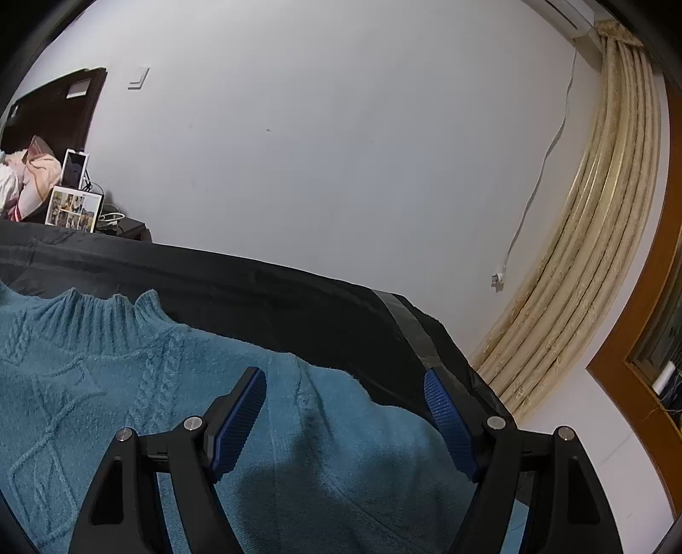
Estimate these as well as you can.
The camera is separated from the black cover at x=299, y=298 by 36 cm.
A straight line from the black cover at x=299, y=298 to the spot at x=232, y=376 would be 18 cm long.
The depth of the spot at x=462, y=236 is 84 cm.
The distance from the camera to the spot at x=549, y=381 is 71 cm.
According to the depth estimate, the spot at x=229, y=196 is 73 cm from the camera.
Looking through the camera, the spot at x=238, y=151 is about 66 cm away.
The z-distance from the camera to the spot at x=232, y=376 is 19 cm.
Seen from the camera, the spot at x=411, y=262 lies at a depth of 88 cm.
